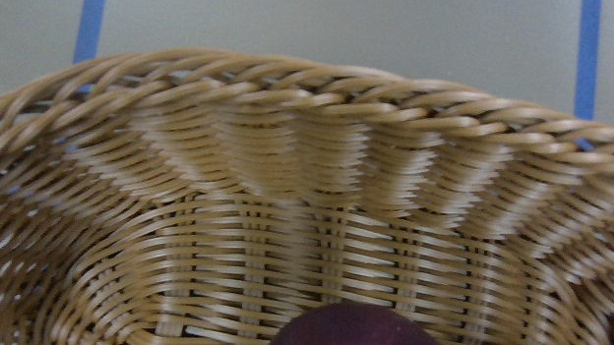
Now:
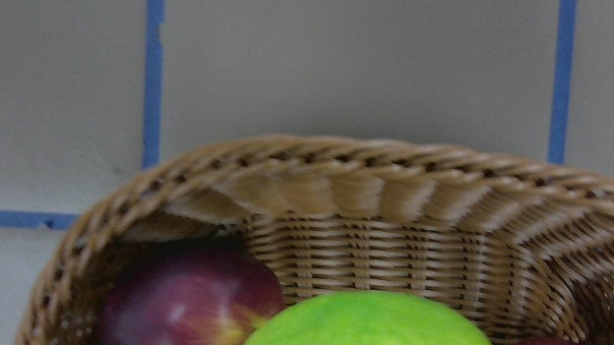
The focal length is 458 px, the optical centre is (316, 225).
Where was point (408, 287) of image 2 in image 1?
[393, 307]
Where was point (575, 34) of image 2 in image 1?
[602, 19]
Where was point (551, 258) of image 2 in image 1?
[580, 280]
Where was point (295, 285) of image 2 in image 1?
[241, 292]
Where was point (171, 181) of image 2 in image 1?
[64, 100]
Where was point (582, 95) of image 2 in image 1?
[611, 89]
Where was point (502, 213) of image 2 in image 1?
[522, 205]
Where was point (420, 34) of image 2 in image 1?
[421, 2]
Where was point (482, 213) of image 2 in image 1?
[495, 205]
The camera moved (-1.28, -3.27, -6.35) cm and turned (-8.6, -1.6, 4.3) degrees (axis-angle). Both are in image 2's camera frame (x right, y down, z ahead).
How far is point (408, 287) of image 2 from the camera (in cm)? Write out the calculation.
Same point in image 1: (393, 307)
Lens distortion: small
Corrected for the turn = (393, 307) rotated by (8.6, 1.6, -4.3) degrees = (408, 231)
Parallax in y = 231 - 287 = -56 px
Pixels from centre = 231 - 225 = 6 px
Depth = (focal length × move down - pixels from centre × move ahead) / parallax = (458 × (-3.27) - 6 × (-6.35)) / (-56) = (-1497.66 - (-38.1)) / (-56) = -1459.56 / (-56) = 26.1 cm
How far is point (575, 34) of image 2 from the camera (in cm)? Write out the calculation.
Same point in image 1: (602, 19)
Lens distortion: small
Corrected for the turn = (602, 19) rotated by (8.6, 1.6, -4.3) degrees = (626, -100)
Parallax in y = -100 - 34 = -134 px
Pixels from centre = -100 - 225 = -325 px
Depth = (focal length × move down - pixels from centre × move ahead) / parallax = (458 × (-3.27) - (-325) × (-6.35)) / (-134) = (-1497.66 - 2063.75) / (-134) = -3561.41 / (-134) = 26.6 cm
